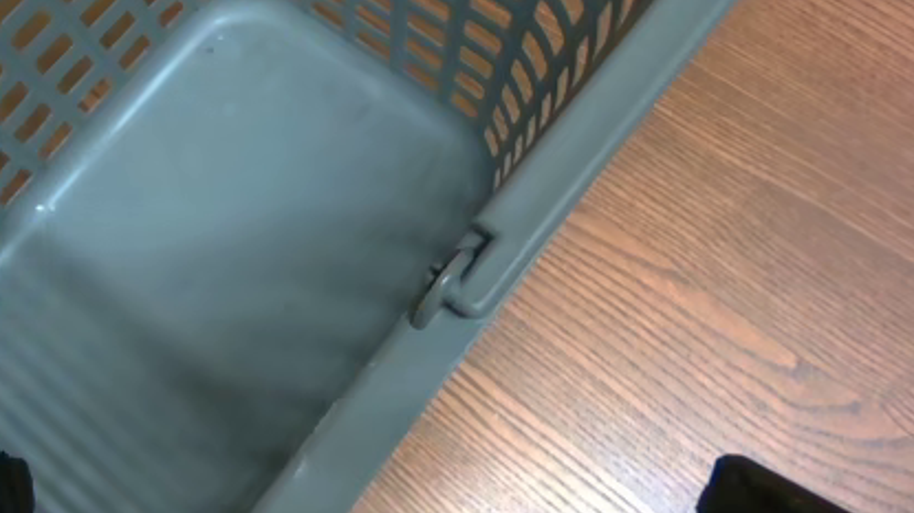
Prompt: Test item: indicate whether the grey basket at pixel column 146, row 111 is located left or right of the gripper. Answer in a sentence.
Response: That's left.

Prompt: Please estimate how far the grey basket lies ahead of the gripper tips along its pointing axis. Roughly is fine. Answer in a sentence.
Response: I'd say 37 cm.

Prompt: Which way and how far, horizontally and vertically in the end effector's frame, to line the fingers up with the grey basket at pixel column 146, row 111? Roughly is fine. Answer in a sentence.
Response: It's 13 cm to the left and 6 cm down.

